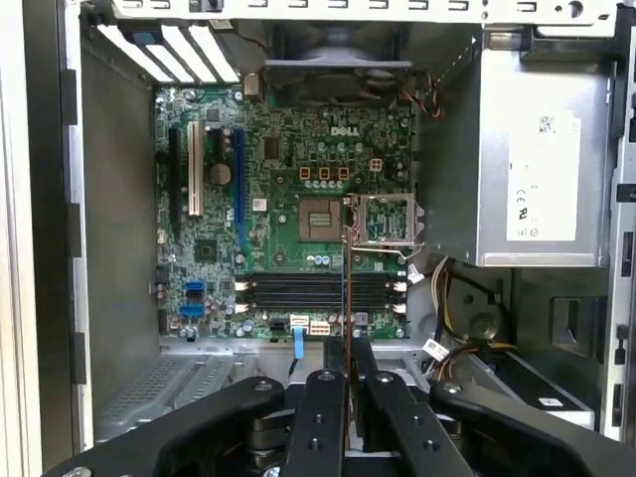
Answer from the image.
Input: In three-dimensional space, how far apart are the spot at (x=569, y=185) and the spot at (x=150, y=411)?
Output: 31.7 centimeters
Input: Distance of the grey power supply from the lens? If something is missing from the image, reply "n/a".
Output: 23.5 centimeters
